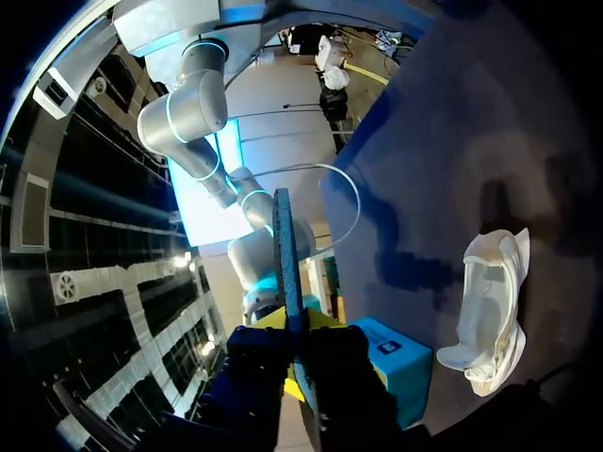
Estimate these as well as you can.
0.15m — is point column 414, row 362 closer than that to the camera?
A: Yes
B: No
B
For the log: distance between point column 224, row 142 and point column 340, row 237?
A: 0.705m
B: 1.222m
B
Give the 3D distance separating point column 404, row 374 and point column 414, row 362.
A: 0.036m
B: 0.077m
C: 0.008m
D: 0.017m
A
